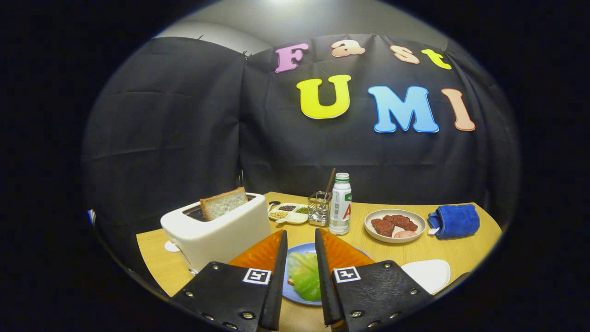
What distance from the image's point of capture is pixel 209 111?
2.418 feet

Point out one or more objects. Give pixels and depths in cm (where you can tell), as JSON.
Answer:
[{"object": "white bottle", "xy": [340, 205], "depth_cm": 38.6}, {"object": "white tray", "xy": [426, 275]}, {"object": "wire cutlery holder", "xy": [319, 208]}, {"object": "leafy greens", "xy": [305, 275]}, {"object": "blue plate", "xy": [301, 248], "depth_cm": 31.1}, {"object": "rolled blue cloth", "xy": [455, 221]}]

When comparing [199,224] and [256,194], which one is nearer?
[199,224]

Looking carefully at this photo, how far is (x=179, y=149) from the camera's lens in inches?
24.57

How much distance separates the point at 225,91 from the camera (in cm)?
79.3

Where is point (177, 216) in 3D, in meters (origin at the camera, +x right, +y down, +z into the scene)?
(-0.205, 0.087, 0.181)

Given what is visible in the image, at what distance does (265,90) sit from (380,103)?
710 mm

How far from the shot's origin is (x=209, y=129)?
770mm

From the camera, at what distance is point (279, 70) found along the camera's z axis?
0.793 meters

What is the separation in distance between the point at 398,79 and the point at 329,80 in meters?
0.397

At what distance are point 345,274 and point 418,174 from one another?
2.394 ft

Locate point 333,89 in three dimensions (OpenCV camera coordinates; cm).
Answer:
(17.9, -50.4, 67.9)

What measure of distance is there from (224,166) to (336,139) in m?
0.707

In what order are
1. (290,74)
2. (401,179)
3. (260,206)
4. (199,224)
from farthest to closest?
(290,74), (401,179), (260,206), (199,224)

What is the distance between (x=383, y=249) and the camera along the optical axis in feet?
0.981

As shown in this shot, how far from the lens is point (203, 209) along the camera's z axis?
0.209 metres

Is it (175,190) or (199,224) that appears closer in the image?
(199,224)

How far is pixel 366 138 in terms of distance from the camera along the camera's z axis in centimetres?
64.8
